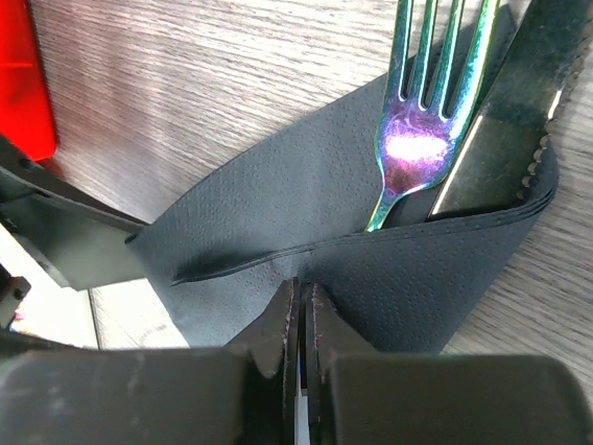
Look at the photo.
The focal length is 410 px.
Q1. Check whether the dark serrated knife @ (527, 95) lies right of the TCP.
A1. Yes.

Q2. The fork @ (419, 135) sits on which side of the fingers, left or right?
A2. Right, as far as I can tell.

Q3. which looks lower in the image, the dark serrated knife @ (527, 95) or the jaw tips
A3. In the image, the jaw tips appear lower than the dark serrated knife @ (527, 95).

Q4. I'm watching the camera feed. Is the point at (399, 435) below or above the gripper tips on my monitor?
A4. The point at (399, 435) appears below the gripper tips in the camera image.

